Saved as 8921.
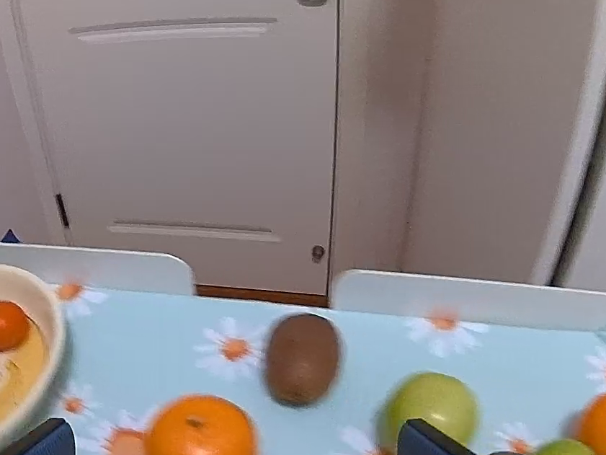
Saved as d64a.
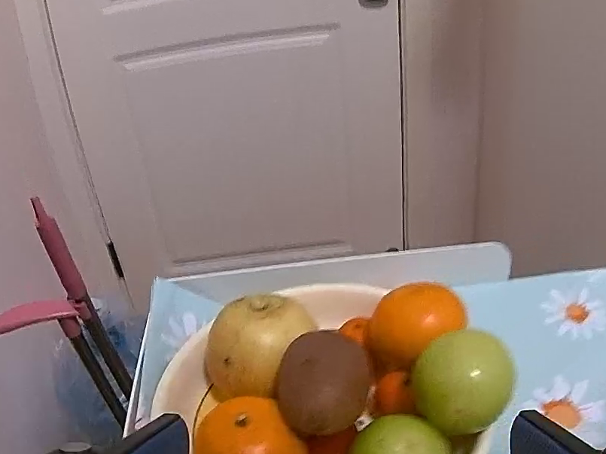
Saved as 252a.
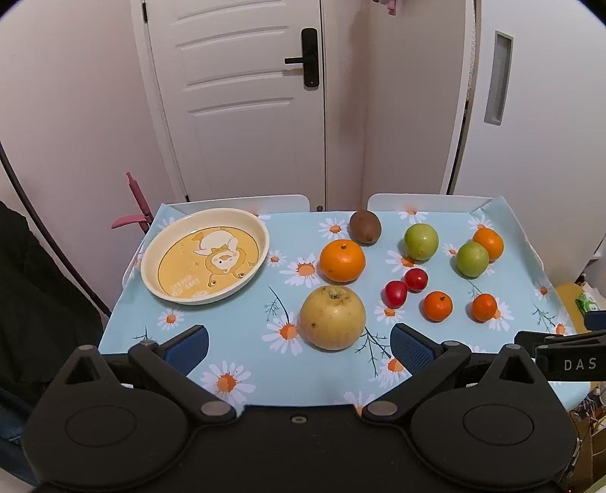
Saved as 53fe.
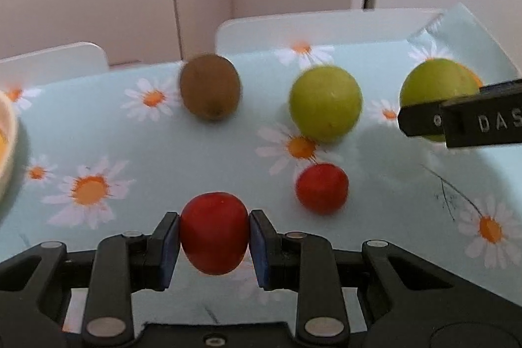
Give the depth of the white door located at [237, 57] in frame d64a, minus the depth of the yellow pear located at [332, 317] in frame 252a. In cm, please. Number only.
83.1
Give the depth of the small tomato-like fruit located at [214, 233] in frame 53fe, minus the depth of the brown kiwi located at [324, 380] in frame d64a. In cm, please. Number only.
-14.8
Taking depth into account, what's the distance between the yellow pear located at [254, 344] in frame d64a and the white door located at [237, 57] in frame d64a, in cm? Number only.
98.0
